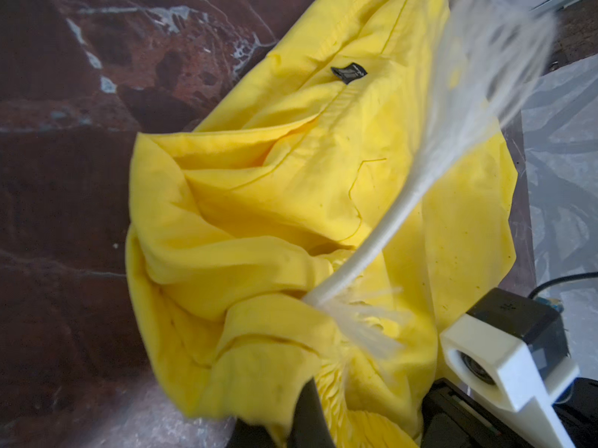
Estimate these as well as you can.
**need distance point (275, 399) to point (196, 429)
In inches, please.**
I'd say 3.1 inches.

**Would you say the small dark label near (348, 73) is behind point (533, 197), depth-wise, from the camera's view?**
nope

**From where the camera stands, is point (275, 399) or point (196, 429) closer?**
Point (275, 399) is closest.

